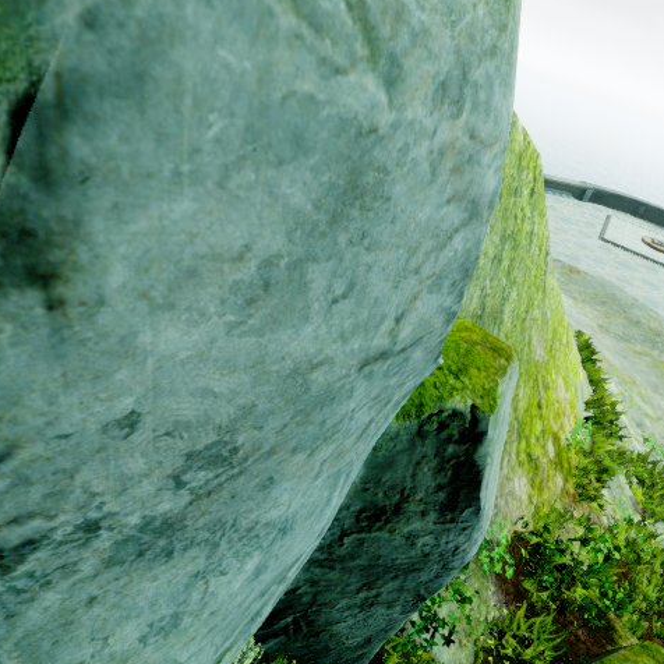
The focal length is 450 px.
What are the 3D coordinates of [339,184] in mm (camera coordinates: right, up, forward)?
(20, 283, 907)

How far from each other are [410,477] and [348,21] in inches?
83.0

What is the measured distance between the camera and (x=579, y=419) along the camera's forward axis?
5872 millimetres

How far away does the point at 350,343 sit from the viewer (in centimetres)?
120

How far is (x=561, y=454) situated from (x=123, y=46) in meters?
6.00

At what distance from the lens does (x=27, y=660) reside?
1219mm

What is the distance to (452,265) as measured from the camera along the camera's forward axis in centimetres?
131

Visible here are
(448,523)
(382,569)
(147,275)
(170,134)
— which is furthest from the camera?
(382,569)

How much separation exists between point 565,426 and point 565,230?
58.8 ft

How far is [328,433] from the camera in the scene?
1464 millimetres

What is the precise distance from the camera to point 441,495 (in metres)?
2.44

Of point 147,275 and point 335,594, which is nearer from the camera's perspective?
point 147,275

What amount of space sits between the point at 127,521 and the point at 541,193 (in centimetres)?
459

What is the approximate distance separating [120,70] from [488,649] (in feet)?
17.0

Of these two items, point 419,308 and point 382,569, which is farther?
point 382,569

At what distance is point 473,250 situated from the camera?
1.34m

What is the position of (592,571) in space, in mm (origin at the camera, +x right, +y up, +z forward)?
(2846, -2613, 4406)

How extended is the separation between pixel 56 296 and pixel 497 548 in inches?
186

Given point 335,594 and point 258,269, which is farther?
point 335,594

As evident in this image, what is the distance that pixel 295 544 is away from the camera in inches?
76.5

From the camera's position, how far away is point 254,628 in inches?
88.5

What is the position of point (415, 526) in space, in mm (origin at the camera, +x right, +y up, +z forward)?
(503, -1172, 2544)

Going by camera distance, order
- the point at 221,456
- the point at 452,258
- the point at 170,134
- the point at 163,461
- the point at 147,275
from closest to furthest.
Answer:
the point at 170,134
the point at 147,275
the point at 163,461
the point at 221,456
the point at 452,258
